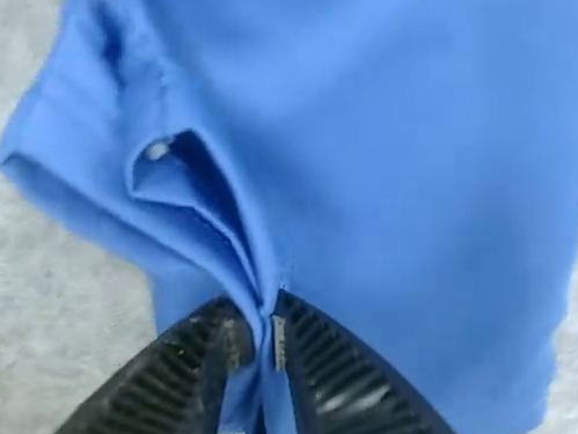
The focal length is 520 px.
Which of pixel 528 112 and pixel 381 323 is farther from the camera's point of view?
pixel 381 323

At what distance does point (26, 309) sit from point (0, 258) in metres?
0.021

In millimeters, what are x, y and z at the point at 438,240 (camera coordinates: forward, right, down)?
(164, 46, 7)

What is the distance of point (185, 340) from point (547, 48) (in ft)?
0.389

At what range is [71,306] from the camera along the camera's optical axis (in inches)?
7.03

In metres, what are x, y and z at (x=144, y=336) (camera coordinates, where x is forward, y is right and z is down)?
(0.188, -0.052, 0.043)

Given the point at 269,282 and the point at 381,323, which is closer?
the point at 269,282

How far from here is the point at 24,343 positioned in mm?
184

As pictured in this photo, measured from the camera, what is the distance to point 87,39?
0.412 ft

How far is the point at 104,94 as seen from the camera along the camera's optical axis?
0.128 metres

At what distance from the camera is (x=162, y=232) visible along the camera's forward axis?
5.19 inches

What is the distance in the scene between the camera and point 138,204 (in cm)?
13.1

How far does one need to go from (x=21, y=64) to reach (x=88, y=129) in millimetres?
35

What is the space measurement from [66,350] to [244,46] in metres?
0.126

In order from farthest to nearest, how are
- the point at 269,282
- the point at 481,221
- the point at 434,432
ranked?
the point at 481,221 > the point at 269,282 > the point at 434,432

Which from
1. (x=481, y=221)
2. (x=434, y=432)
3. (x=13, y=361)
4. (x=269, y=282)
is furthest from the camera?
(x=13, y=361)

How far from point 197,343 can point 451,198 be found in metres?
0.090

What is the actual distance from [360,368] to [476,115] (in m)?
0.084

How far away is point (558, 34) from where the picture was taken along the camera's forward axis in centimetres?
14.0

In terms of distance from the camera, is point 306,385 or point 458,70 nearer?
point 306,385

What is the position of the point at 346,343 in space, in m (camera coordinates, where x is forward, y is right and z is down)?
(0.106, 0.012, 0.026)

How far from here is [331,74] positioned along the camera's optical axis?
0.445 feet

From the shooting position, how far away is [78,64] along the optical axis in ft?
0.410
